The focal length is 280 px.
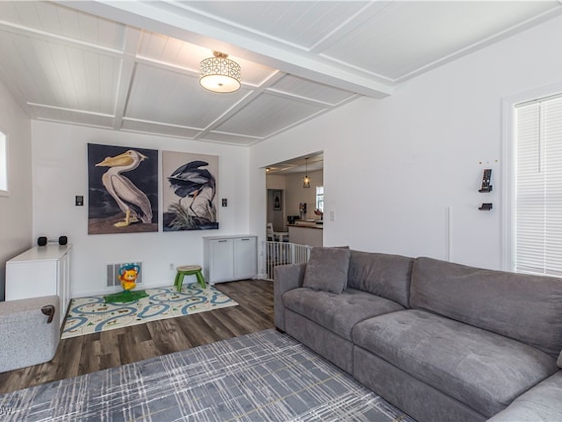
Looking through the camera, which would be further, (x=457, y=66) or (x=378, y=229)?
(x=378, y=229)

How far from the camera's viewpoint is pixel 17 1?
1712mm

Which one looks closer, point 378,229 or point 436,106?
point 436,106

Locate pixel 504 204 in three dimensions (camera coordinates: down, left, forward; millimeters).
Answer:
(-54, -1743, 2279)

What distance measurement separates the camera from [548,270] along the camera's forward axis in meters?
2.12

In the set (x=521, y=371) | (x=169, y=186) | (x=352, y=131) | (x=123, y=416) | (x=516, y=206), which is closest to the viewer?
(x=521, y=371)

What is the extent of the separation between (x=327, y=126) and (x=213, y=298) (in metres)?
3.01

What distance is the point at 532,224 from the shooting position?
2.18 meters

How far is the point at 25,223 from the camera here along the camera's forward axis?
142 inches

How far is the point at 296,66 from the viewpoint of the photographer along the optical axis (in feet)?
7.85

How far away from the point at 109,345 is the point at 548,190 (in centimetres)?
399

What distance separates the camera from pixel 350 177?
3610 millimetres

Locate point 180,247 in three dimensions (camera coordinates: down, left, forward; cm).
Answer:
(67, 185, 516)

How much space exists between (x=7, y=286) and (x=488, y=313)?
4.01 meters

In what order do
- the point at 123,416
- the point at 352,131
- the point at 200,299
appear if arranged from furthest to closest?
the point at 200,299 > the point at 352,131 > the point at 123,416

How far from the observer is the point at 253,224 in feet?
19.1

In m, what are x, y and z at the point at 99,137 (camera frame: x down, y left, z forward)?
(-1.17, 2.92, 4.47)

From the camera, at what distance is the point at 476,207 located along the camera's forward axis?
245cm

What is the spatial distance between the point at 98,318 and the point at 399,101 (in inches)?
170

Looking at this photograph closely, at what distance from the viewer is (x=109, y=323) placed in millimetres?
3321

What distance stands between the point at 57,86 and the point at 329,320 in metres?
3.61

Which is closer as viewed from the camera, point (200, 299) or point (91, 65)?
point (91, 65)

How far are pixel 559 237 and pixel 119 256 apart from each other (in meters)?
5.32
